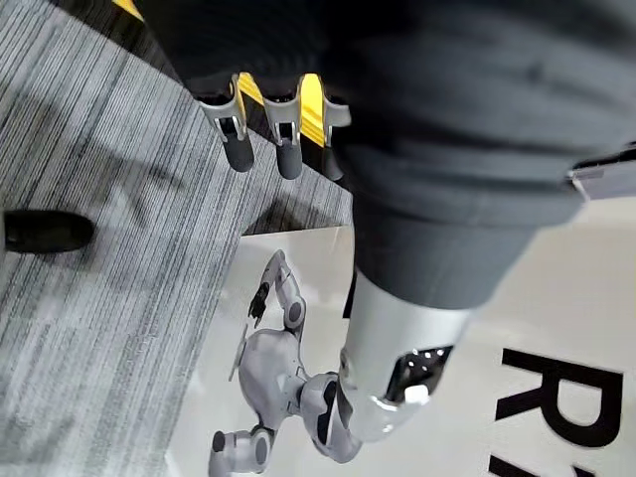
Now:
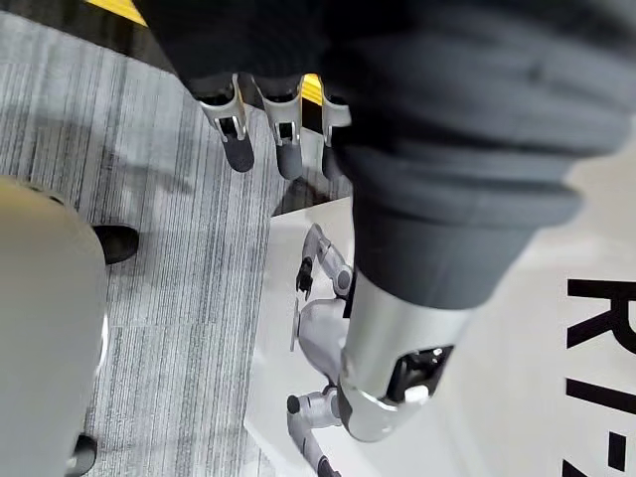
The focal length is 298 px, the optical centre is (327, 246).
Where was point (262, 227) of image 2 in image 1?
[230, 244]
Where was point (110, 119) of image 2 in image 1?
[95, 107]
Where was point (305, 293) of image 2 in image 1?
[255, 320]
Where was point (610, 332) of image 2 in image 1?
[539, 409]
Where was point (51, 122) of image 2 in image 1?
[31, 97]
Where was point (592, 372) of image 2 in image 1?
[517, 450]
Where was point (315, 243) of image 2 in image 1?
[276, 270]
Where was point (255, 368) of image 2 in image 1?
[189, 394]
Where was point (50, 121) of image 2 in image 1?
[30, 96]
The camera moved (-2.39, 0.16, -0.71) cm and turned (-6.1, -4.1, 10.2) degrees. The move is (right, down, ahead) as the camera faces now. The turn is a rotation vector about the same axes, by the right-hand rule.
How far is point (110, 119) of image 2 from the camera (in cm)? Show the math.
Match in image 1: (95, 107)
Lens distortion: small
Without the rotation = (95, 107) rotated by (6.1, 4.1, -10.2) degrees = (94, 118)
Shift in x = 94 - 110 = -16 px
Pixels from centre = 94 - 327 = -233 px
Depth = (focal length * move right - pixels from centre * move ahead) / shift = (298 * (-2.39) - (-233) * (-0.71)) / (-16) = (-712.22 - 165.43) / (-16) = -877.65 / (-16) = 54.9 cm
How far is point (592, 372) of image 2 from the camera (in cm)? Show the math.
Match in image 1: (517, 450)
Lens distortion: small
Without the rotation = (517, 450) rotated by (6.1, 4.1, -10.2) degrees = (567, 378)
Shift in x = 567 - 592 = -25 px
Pixels from centre = 567 - 327 = 240 px
Depth = (focal length * move right - pixels from centre * move ahead) / shift = (298 * (-2.39) - 240 * (-0.71)) / (-25) = (-712.22 - (-170.4)) / (-25) = -541.82 / (-25) = 21.7 cm
